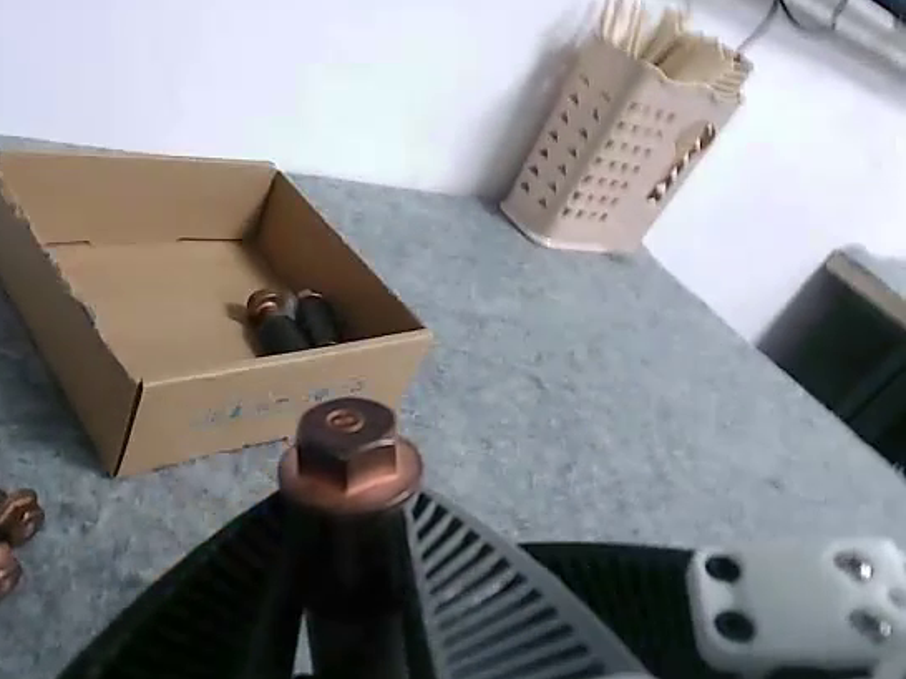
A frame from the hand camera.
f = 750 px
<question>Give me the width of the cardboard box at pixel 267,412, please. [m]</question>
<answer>About 0.168 meters, judging by the image.</answer>
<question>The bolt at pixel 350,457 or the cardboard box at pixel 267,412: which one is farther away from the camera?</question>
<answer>The cardboard box is further away.</answer>
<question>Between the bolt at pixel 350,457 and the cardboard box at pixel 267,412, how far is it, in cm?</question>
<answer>Looks like 20.7 centimeters.</answer>
